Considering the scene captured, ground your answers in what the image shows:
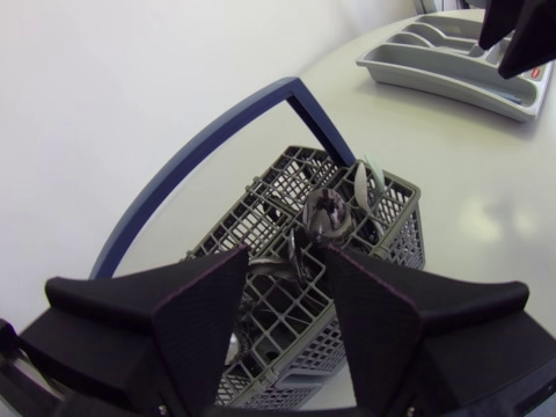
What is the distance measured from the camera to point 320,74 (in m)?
0.615

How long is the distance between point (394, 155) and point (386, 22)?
855mm

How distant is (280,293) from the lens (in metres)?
0.169

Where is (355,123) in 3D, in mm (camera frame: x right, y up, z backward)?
(134, 147, -425)

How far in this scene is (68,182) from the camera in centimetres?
46.3

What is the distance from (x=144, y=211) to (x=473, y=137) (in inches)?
15.00

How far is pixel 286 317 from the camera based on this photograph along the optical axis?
15.7cm

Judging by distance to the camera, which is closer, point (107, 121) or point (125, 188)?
point (107, 121)

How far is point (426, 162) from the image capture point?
301 mm

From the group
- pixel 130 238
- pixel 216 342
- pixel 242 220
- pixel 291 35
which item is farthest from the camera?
pixel 291 35

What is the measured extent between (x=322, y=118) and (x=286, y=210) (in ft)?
0.256

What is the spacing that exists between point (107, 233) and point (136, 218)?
1.838ft

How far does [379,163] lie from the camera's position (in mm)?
345

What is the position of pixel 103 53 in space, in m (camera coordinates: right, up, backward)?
(-0.385, 0.325, -0.403)

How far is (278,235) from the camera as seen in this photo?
197 millimetres

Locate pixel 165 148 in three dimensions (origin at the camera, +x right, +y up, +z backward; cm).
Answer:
(-27.1, 13.8, -57.6)

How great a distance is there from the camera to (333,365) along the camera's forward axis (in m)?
0.200

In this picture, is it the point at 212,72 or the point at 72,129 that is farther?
the point at 212,72

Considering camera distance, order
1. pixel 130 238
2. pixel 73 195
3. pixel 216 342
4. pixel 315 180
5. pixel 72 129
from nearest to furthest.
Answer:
pixel 216 342, pixel 130 238, pixel 315 180, pixel 72 129, pixel 73 195

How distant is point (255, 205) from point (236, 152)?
1.211 ft

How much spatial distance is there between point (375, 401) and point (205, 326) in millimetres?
54

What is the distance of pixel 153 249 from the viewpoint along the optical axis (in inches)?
20.80

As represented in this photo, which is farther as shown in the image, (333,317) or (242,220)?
(242,220)
